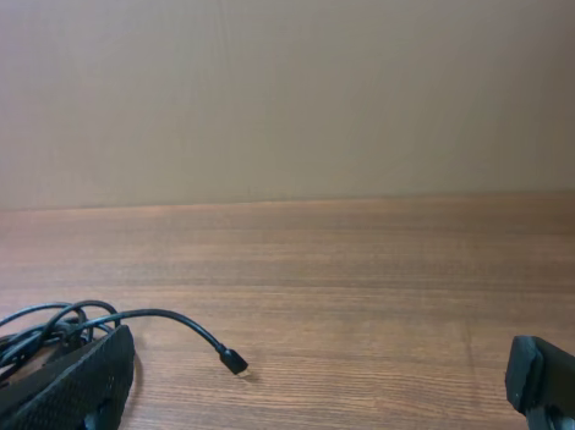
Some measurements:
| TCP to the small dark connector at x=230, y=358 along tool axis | 17 cm |
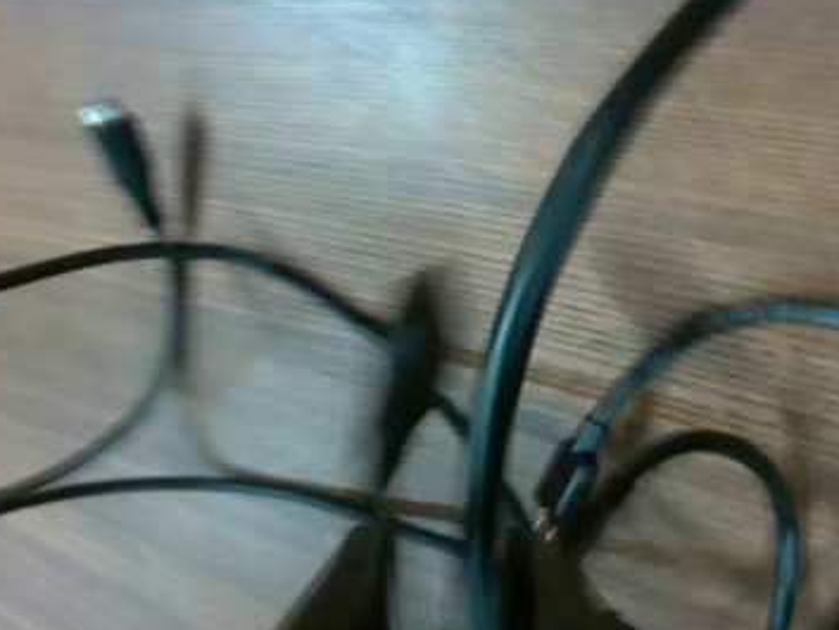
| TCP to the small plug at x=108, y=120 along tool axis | 20 cm |
